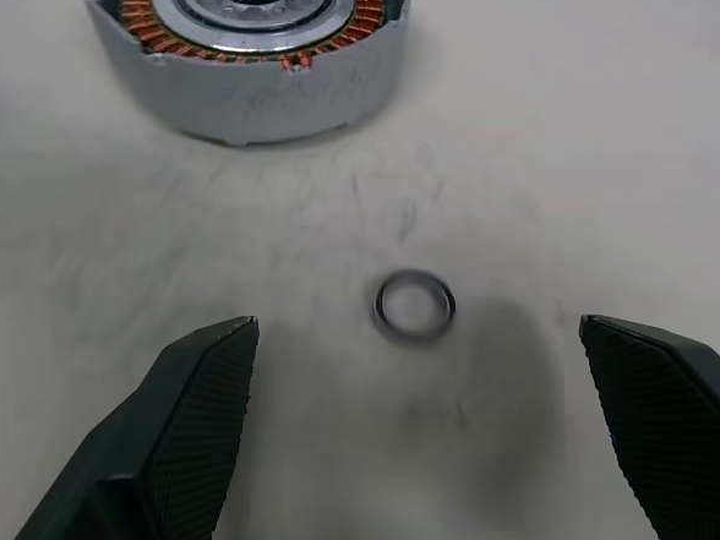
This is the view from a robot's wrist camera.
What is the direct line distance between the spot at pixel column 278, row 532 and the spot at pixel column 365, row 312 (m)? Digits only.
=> 0.050
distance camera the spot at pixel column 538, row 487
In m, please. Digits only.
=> 0.094
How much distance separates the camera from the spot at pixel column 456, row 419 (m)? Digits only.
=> 0.103
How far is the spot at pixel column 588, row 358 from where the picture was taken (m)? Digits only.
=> 0.100
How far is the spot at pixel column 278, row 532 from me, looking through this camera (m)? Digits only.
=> 0.089
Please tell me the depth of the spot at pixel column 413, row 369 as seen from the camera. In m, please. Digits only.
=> 0.108
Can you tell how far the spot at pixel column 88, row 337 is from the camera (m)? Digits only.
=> 0.109
